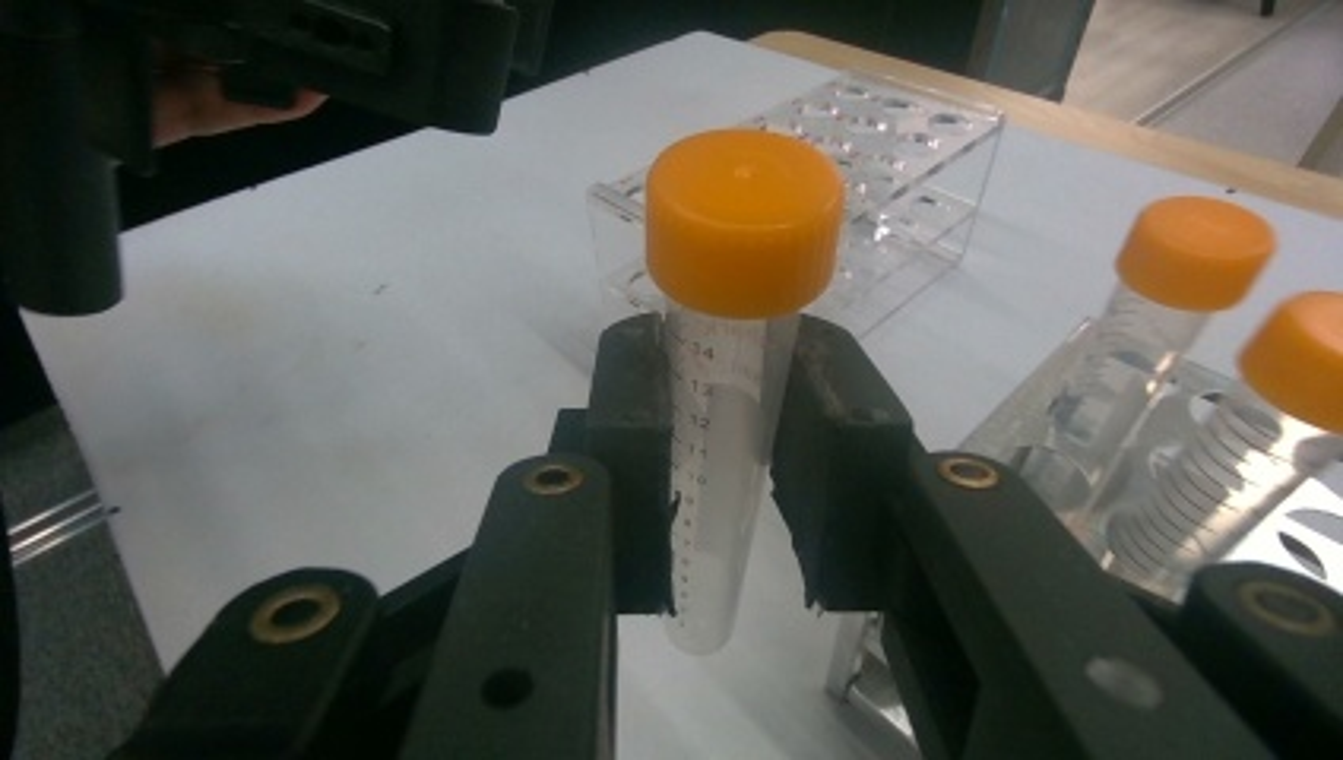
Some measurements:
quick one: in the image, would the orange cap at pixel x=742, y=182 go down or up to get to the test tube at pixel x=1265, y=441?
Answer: down
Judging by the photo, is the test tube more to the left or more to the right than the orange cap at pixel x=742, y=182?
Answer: right
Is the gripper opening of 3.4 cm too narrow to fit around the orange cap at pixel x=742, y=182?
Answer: No.
